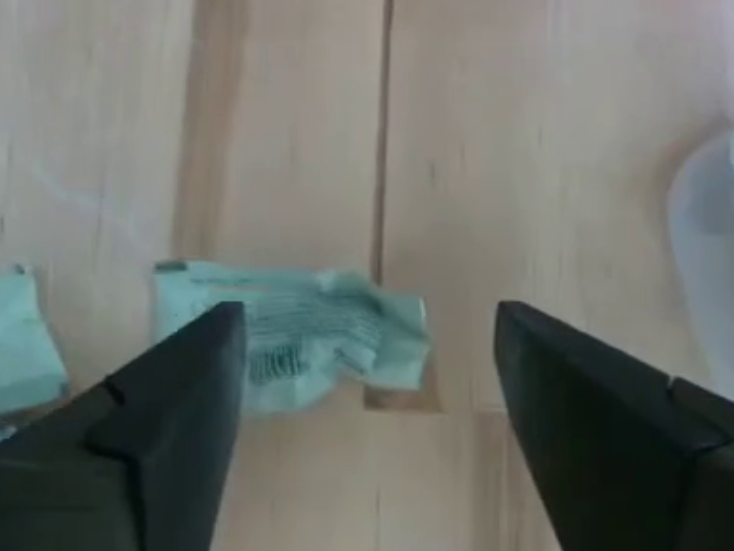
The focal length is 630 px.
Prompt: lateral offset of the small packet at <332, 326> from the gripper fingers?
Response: 0.4 in left, roughly.

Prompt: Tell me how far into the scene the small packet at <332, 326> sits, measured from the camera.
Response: Somewhere near 5.2 in.

